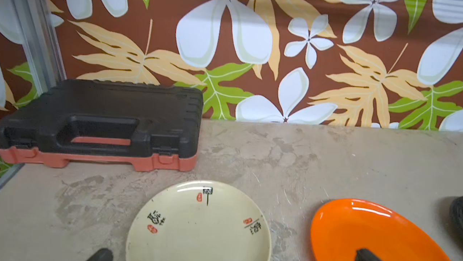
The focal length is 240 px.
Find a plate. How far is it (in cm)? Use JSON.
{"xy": [199, 233], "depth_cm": 28.1}
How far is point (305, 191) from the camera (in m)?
0.354
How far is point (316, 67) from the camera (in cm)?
50.5
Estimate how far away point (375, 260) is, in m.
0.084
